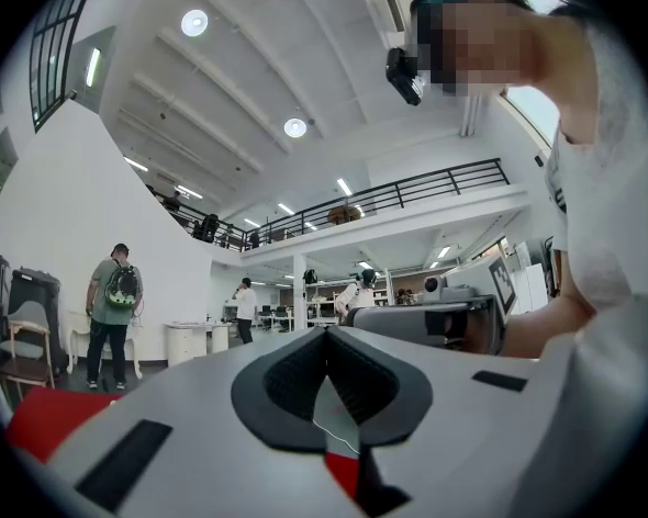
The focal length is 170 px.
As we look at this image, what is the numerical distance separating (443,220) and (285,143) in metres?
4.767

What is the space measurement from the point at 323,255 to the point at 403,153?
355.3cm

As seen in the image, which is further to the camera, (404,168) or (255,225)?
(255,225)

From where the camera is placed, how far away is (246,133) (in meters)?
3.957

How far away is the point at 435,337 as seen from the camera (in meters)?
0.120

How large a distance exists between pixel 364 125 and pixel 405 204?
280.3 cm

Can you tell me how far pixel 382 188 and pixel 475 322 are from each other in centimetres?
416.6

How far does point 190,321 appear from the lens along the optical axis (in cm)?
239.9

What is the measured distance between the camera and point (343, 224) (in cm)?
377.2

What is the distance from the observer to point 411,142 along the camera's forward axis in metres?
3.505

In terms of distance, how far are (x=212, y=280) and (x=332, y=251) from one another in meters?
3.804

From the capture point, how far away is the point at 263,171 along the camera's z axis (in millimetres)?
5220

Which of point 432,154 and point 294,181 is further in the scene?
point 294,181

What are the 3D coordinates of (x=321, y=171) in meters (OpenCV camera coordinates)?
(-0.085, -2.527, 4.428)

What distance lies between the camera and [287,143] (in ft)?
14.466

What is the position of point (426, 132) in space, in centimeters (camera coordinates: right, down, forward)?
(276.3, -340.0, 332.4)

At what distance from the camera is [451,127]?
3.021 meters

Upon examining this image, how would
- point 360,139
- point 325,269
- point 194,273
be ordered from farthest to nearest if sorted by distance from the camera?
point 325,269 > point 360,139 > point 194,273

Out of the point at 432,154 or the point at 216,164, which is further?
the point at 216,164

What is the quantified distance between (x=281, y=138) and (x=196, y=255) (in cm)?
399.5

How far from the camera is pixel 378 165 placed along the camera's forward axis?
391.3 cm

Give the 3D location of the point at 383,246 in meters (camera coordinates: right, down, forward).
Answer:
(1.565, -0.326, 4.170)

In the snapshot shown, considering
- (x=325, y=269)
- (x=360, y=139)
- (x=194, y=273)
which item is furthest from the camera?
(x=325, y=269)
